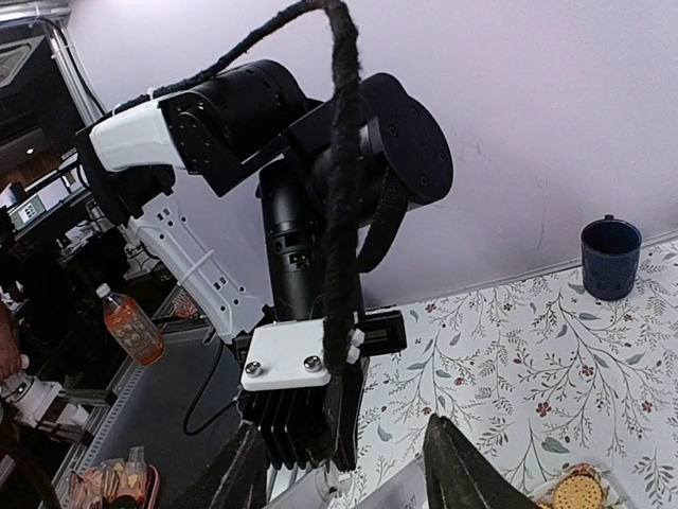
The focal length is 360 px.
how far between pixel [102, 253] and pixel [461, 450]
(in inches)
That's roughly 145.4 inches.

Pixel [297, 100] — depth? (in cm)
Close to 21.8 centimetres.

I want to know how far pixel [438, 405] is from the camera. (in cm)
The depth is 40.6 centimetres.

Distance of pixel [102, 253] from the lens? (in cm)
Maybe 295.2 centimetres.

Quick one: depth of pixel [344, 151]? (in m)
I'd say 0.074 metres.

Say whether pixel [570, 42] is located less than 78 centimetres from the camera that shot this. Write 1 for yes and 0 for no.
1

